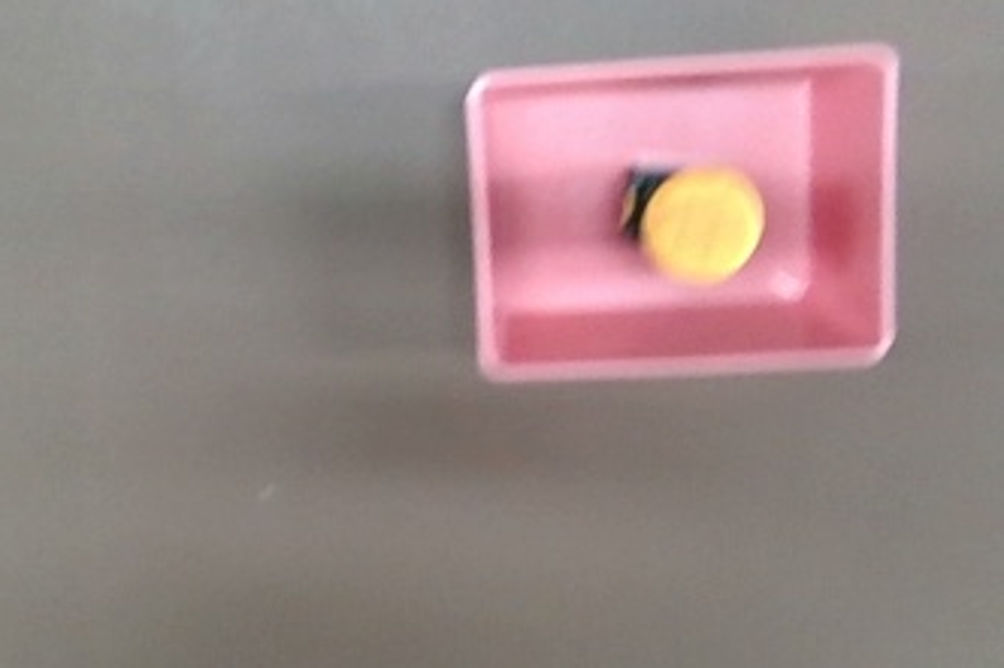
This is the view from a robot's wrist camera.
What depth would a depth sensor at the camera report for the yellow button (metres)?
0.395 metres

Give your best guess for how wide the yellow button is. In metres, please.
0.040 metres

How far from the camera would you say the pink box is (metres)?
0.489 metres

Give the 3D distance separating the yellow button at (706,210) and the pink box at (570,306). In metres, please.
0.104 metres

